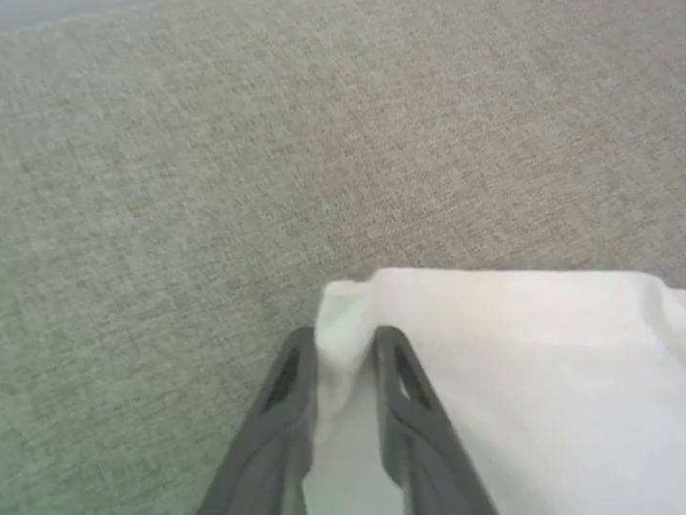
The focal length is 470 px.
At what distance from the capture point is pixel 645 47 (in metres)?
0.180

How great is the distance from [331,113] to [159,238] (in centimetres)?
5.9

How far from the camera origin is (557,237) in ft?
0.439

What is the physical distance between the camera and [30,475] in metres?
0.089

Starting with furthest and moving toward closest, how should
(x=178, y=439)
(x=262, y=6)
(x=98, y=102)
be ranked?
(x=262, y=6) > (x=98, y=102) > (x=178, y=439)

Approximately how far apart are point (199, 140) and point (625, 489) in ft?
0.439

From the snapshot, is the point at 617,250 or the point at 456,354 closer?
the point at 456,354

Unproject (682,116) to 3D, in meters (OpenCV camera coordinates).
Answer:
(0.124, -0.052, 0.168)

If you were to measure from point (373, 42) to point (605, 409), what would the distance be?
0.410ft

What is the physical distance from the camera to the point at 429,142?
13.9 centimetres

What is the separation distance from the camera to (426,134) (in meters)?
0.140

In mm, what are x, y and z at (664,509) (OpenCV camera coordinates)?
(74, 58, 103)

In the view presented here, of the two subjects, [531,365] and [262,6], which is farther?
[262,6]

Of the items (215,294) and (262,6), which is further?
(262,6)

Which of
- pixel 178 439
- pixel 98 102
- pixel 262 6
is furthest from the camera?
pixel 262 6

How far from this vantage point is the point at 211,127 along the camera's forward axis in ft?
0.418

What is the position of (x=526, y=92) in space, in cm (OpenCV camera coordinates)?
(6.0, -5.4, 15.5)

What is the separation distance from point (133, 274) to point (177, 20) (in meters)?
0.081

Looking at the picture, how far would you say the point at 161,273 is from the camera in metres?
0.109

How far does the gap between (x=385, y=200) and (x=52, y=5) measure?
20.4 cm

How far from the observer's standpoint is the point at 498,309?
119mm

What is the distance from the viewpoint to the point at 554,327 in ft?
0.390

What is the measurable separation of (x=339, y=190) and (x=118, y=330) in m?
0.062
